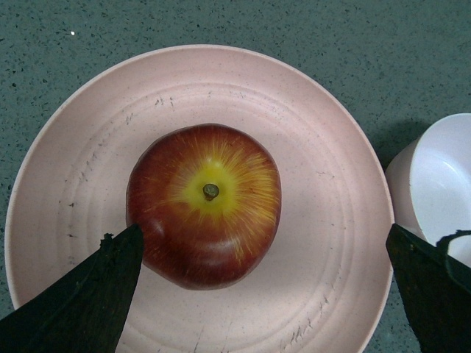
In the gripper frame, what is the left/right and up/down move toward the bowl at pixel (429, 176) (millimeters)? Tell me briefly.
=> Move the gripper 147 mm right and 47 mm down.
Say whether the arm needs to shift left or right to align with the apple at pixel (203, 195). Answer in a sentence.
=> The side of the gripper that the apple at pixel (203, 195) is on is the left.
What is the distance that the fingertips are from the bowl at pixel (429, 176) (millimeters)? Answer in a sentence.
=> The straight-line distance between the gripper tips and the bowl at pixel (429, 176) is 200 mm.
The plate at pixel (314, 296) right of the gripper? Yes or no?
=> Yes
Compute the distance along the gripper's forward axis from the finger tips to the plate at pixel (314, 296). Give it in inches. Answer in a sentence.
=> To be level with the plate at pixel (314, 296), the gripper must still advance 2.0 in.
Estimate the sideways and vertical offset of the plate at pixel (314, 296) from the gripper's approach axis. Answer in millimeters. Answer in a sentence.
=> It's 42 mm right and 95 mm down in the gripper's frame.
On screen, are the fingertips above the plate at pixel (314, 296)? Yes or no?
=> Yes.
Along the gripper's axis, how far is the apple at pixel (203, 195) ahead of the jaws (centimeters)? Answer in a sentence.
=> The forward distance from the fingertips along the approach axis to the apple at pixel (203, 195) is 2.4 cm.
